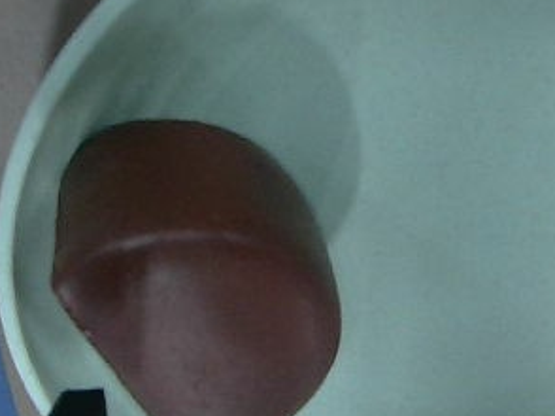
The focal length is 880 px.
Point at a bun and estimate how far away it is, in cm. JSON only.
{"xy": [199, 280], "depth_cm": 14.2}
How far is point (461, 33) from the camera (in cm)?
16.2
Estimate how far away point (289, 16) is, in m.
0.157
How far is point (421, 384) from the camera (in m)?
0.213
